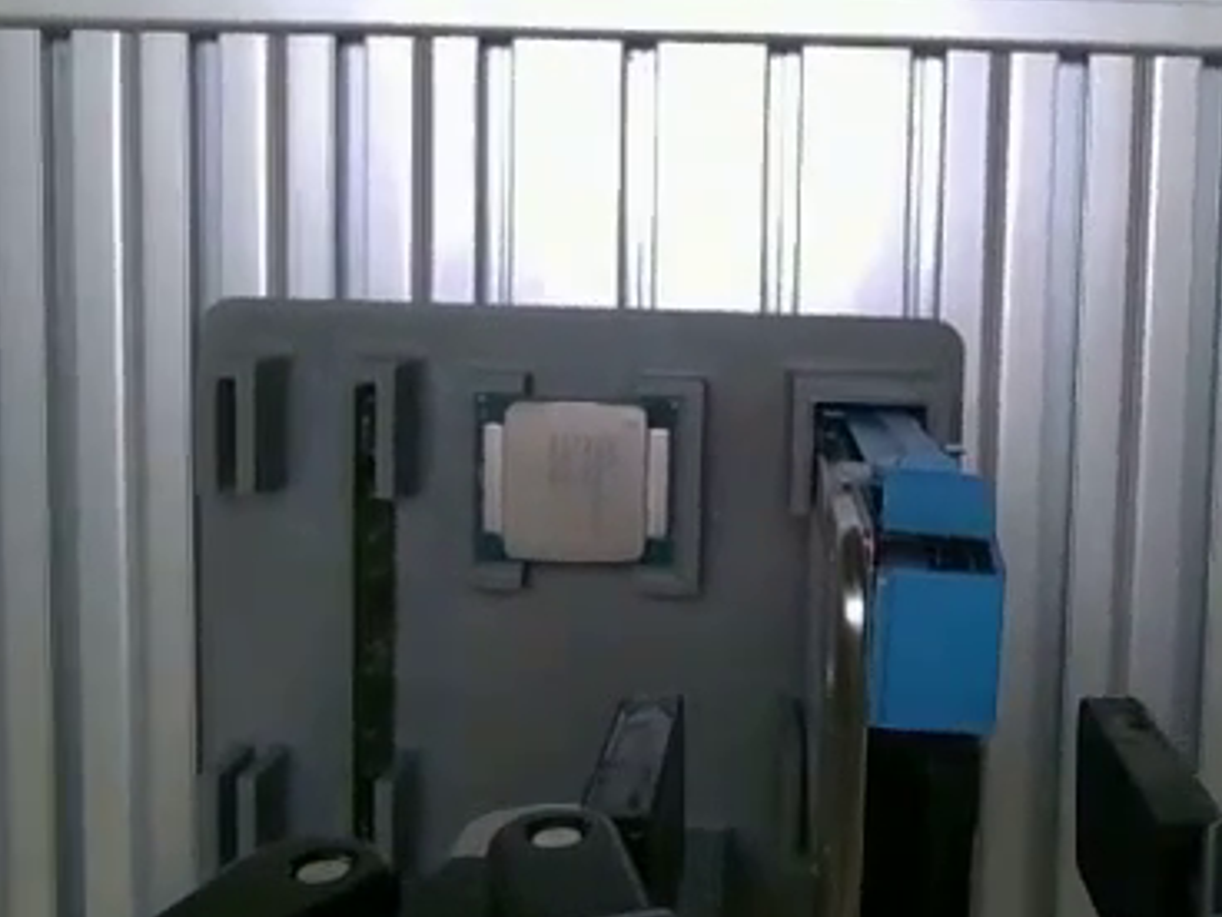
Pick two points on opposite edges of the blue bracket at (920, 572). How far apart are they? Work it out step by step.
Physical size ≈ 2.1 cm
Edge pixels: (876, 577), (1001, 564)
Size in the image = √((1001 − 876)² + (577 − 564)²) = 126 px
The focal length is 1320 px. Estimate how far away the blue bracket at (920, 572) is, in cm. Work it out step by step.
Distance = focal length × physical size / size in the image = 1320 × 2.1 / 126 = 22.0 cm
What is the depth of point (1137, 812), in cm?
12.3
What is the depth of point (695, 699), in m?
0.36
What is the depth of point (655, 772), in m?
0.13
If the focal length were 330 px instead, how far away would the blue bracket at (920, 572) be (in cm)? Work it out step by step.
Distance = focal length × physical size / size in the image = 330 × 2.1 / 126 = 5.5 cm
